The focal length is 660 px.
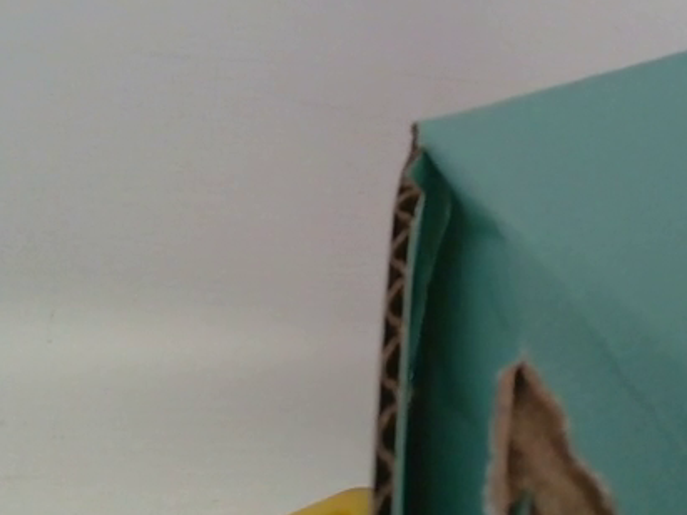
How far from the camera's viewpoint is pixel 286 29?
28.7 centimetres

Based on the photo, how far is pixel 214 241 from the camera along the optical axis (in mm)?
255

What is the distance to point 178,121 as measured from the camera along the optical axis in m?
0.265

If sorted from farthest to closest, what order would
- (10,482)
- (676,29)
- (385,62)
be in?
1. (676,29)
2. (385,62)
3. (10,482)

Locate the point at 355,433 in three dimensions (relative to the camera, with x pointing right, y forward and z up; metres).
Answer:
(0.005, 0.247, -0.067)

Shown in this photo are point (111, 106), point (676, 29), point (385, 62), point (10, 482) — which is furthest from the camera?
point (676, 29)

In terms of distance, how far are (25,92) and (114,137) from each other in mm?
35

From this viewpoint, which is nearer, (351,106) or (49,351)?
(49,351)

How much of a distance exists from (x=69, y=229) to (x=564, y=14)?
250 mm

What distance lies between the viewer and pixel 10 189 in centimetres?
24.5

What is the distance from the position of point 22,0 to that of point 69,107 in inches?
1.86

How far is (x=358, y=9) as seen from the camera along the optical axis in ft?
0.976

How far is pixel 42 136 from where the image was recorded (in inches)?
9.94

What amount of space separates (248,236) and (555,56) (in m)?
0.176

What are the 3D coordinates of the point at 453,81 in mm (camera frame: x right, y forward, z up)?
(51, 299, 80)

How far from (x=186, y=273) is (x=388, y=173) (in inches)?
3.65

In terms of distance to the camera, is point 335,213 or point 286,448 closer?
point 286,448

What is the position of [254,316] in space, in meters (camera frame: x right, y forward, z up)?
(-0.033, 0.251, -0.023)

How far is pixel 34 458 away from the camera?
0.731ft

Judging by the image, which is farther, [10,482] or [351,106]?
[351,106]

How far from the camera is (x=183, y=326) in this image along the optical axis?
0.245 metres

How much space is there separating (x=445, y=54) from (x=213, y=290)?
151 millimetres

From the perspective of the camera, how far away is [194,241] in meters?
0.254
